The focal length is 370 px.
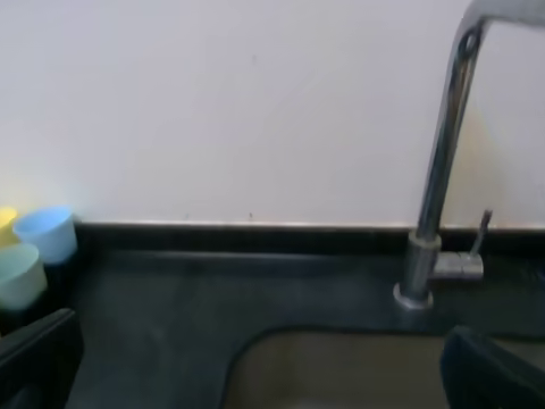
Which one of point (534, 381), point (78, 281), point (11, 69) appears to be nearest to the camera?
point (534, 381)

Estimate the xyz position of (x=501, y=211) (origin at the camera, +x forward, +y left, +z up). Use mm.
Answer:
(536, -325, -11)

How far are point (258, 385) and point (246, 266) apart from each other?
17.9cm

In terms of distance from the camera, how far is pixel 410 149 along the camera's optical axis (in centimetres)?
49.6

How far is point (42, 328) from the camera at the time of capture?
0.082 metres

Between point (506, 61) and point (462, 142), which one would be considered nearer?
point (506, 61)

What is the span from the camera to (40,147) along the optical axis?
53.3 cm

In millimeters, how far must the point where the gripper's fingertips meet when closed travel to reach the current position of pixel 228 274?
456

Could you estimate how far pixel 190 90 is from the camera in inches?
18.71

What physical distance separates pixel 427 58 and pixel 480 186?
198 mm

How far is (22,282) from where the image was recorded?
0.434 metres

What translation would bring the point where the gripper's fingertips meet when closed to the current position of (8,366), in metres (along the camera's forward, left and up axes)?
(-0.030, 0.048, 0.000)

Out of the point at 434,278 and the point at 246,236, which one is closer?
the point at 434,278

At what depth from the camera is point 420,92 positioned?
1.506ft

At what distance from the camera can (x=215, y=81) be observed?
1.533ft

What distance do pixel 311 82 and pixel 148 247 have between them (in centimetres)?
35.7

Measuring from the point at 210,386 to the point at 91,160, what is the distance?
359mm

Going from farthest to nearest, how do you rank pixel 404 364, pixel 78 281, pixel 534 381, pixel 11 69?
pixel 78 281 > pixel 11 69 > pixel 404 364 > pixel 534 381

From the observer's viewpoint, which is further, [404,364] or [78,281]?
[78,281]

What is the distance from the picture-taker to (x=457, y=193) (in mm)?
527

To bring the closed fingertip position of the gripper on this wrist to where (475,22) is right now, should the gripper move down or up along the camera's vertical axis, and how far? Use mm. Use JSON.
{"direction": "up", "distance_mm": 181}

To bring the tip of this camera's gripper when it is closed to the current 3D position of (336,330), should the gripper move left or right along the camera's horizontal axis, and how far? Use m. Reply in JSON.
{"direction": "right", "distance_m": 0.080}

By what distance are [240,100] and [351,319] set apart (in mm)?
310

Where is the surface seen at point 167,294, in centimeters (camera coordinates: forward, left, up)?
(51.3, 14.7, -12.6)

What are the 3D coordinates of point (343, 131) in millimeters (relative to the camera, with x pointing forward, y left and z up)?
(489, -92, 96)

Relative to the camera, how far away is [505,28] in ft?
1.392

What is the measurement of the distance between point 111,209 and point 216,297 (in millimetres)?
225
